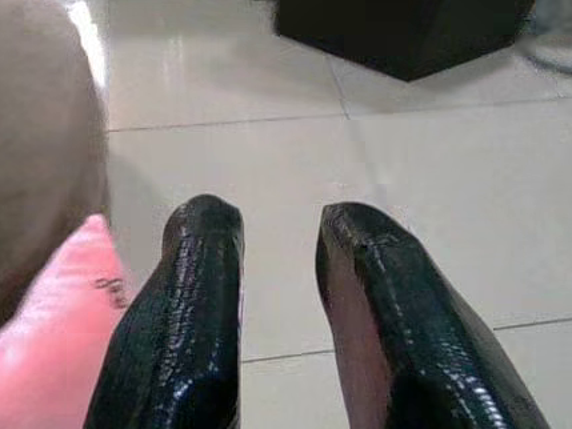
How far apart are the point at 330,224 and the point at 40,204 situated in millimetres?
555

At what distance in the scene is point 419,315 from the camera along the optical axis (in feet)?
0.211

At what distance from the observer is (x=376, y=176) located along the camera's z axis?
42.61 inches

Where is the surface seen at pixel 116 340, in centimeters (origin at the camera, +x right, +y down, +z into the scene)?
(-2.3, 1.7, 7.3)

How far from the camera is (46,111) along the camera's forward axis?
630 millimetres

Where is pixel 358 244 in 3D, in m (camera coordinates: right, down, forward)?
(0.010, 0.004, 0.080)

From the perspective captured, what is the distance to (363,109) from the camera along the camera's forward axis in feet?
3.931

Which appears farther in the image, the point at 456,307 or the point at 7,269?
the point at 7,269

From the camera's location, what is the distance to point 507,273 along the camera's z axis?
0.975 metres

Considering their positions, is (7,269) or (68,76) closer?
(7,269)

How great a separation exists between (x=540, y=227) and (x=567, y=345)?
22.6cm

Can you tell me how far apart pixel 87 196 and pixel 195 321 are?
2.135ft

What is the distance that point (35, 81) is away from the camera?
653mm

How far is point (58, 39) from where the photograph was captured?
743 millimetres

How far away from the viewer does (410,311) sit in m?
0.065

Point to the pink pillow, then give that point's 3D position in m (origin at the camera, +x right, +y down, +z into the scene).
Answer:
(26, 399), at (-0.229, 0.163, 0.471)
